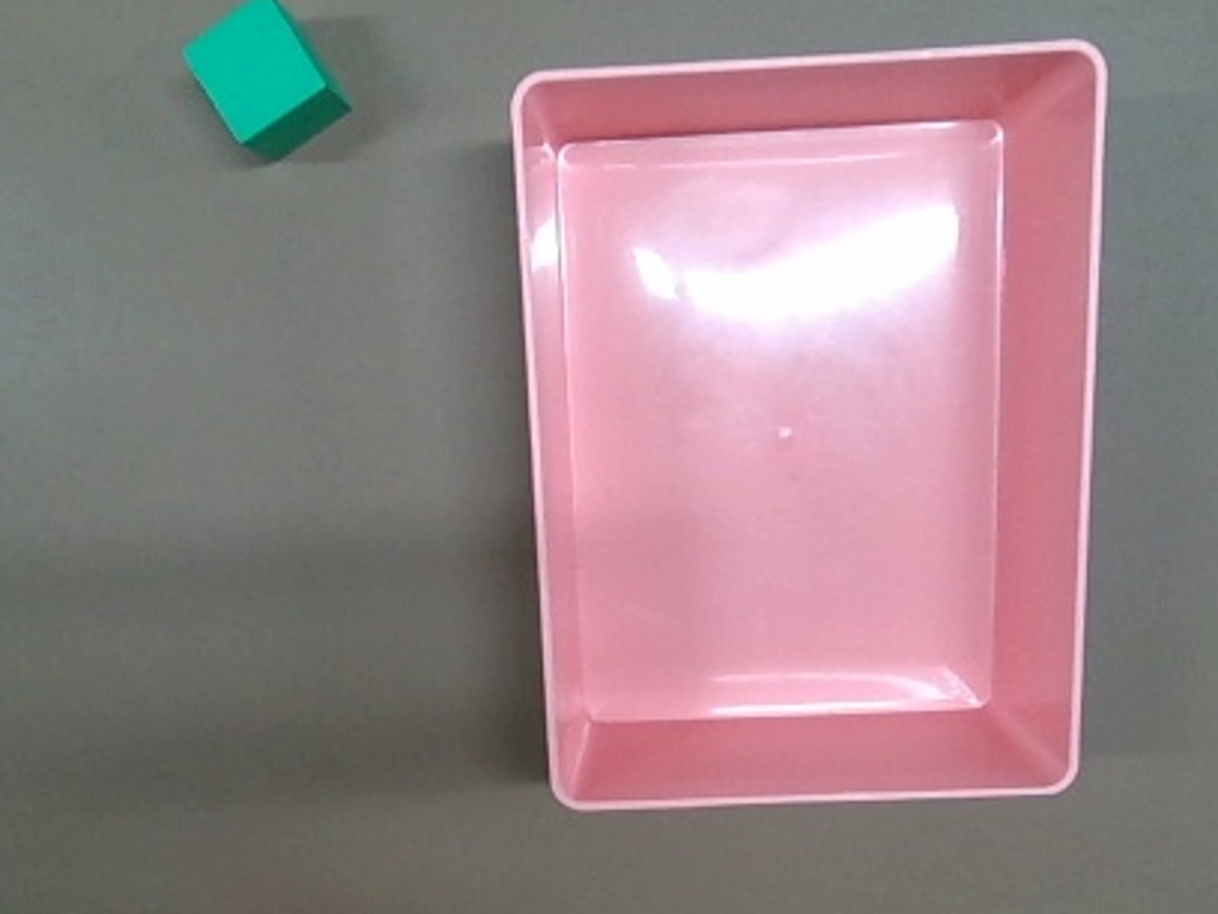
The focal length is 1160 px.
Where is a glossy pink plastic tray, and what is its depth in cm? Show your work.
Location: (1055, 431)
Edges: (805, 61), (838, 798)
Size in the image = √((838 - 805)² + (798 - 61)²) = 738 px
Real size ≈ 32.7 cm
Distance = focal length × real size / size in the image = 1160 × 32.7 / 738 = 51.4 cm
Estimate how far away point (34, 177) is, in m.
0.581
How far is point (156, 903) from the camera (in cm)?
67.0
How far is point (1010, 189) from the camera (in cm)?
55.4
